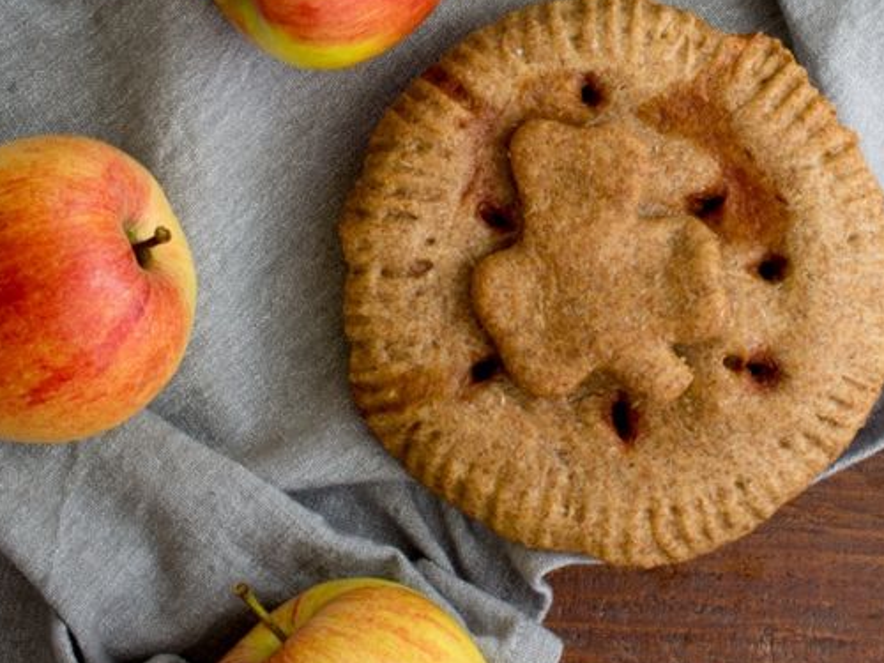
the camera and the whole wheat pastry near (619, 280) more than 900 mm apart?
no
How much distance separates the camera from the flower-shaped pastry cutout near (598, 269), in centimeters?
67.5 cm
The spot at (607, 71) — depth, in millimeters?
688 mm
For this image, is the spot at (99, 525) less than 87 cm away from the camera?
yes
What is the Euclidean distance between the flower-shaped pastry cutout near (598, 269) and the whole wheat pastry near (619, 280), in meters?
0.006 m
